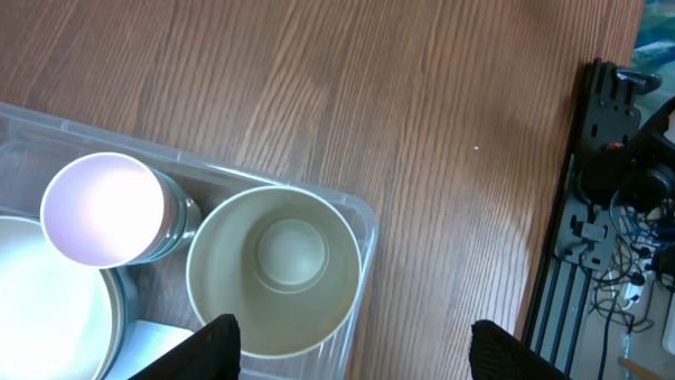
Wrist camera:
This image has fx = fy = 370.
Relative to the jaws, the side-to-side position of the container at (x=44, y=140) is 13in left.
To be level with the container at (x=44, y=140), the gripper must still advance 11in.
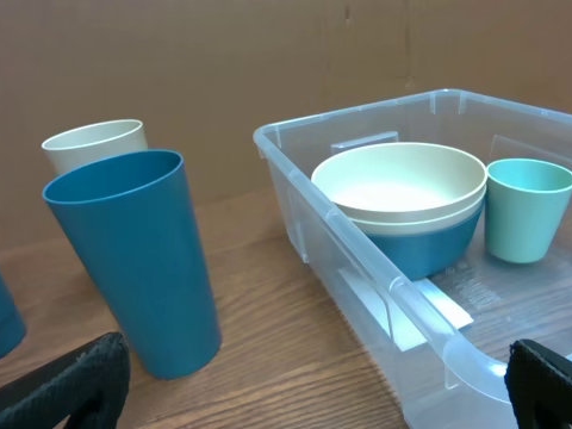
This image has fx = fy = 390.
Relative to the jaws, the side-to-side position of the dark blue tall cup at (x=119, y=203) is 5in left.
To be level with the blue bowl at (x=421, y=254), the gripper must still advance 9in.
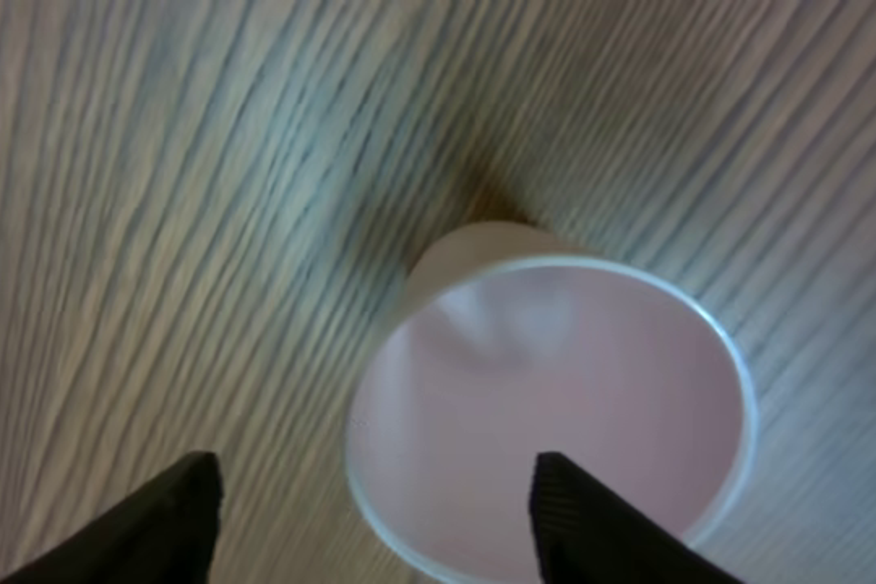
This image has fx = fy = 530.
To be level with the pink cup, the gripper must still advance 3in.
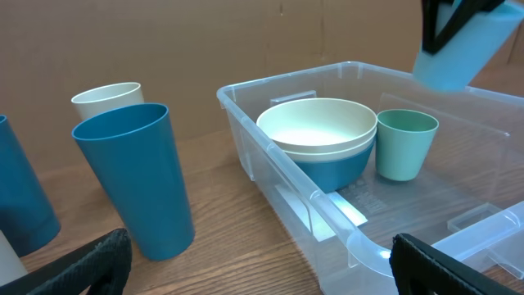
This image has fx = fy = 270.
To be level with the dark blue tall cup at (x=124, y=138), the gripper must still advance 5in.
